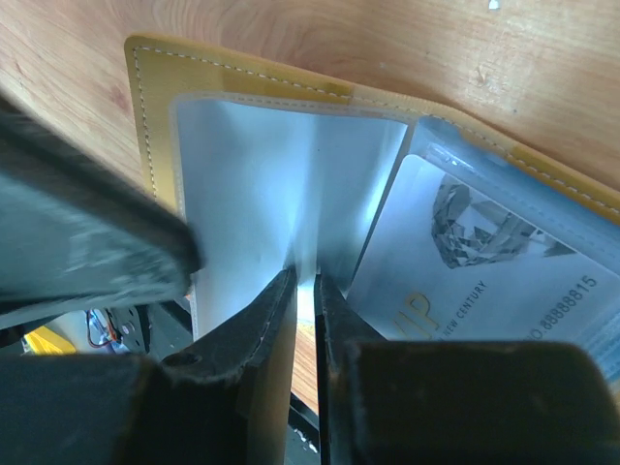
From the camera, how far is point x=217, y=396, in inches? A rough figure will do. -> about 2 in
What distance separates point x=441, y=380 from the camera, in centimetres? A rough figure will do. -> about 3 cm
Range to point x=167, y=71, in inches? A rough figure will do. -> about 7 in
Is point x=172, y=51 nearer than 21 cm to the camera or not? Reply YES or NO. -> YES
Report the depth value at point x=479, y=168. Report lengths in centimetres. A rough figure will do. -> about 9 cm
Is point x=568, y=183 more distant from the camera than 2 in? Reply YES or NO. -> YES
